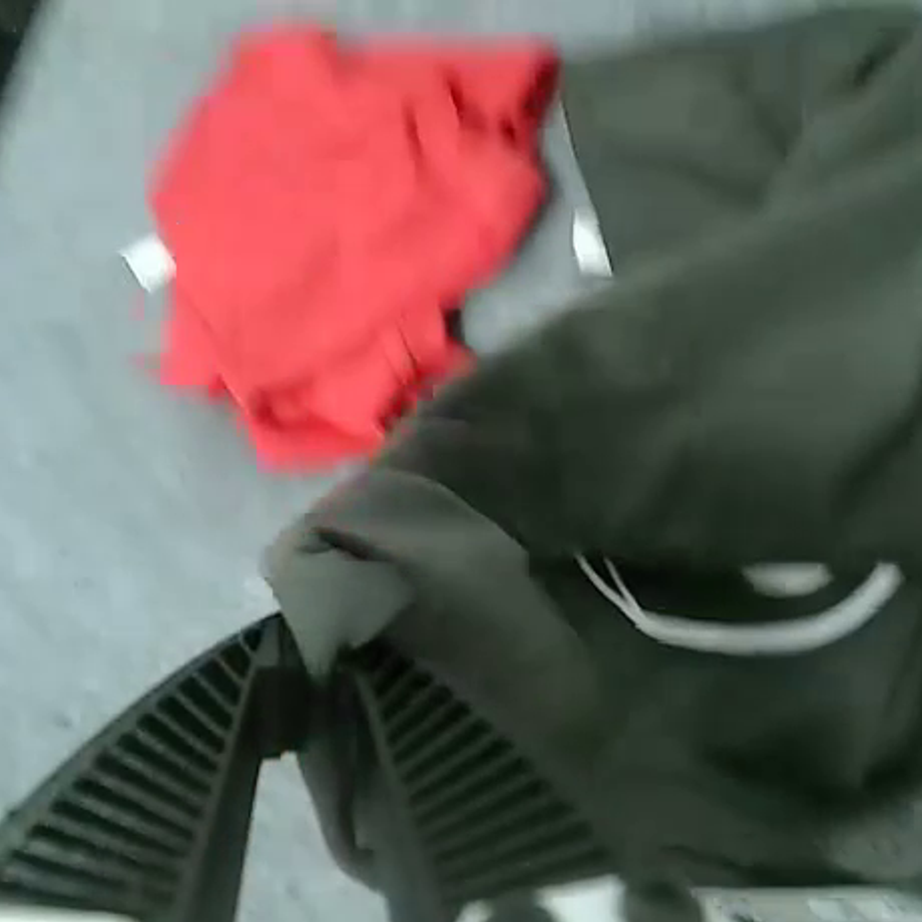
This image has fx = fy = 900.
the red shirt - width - 13.6 cm
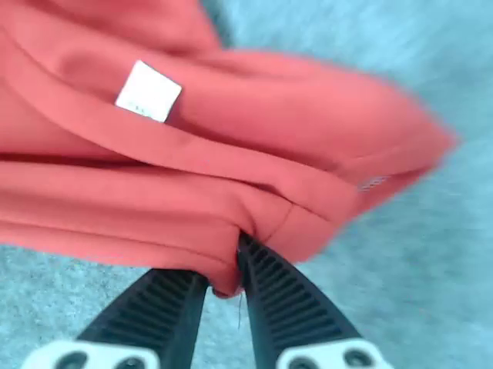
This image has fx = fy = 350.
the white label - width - 1.7 cm
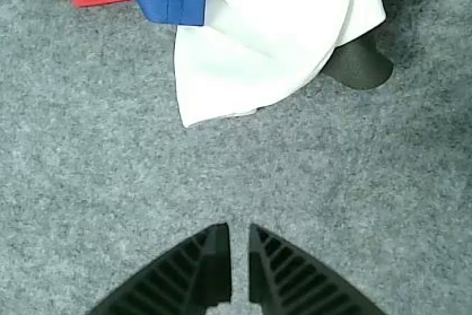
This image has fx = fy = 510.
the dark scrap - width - 2.1 cm
